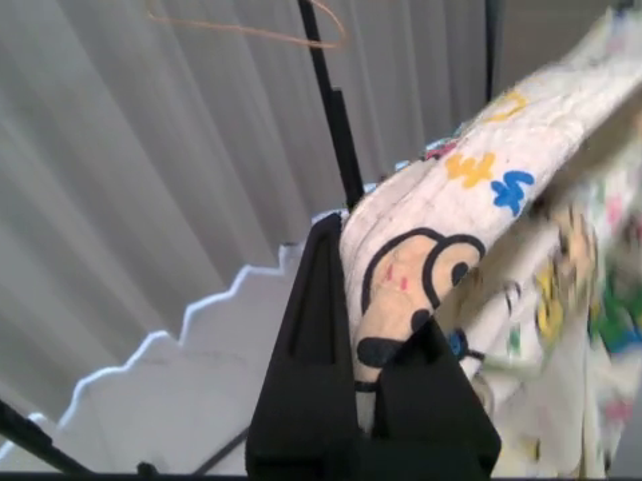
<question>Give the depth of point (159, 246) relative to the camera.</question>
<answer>1.34 m</answer>
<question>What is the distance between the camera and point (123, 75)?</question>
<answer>1.07 m</answer>
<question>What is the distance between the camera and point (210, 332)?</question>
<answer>1.44 m</answer>
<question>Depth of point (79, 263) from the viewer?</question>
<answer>1.20 m</answer>
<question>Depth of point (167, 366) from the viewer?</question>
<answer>1.37 m</answer>
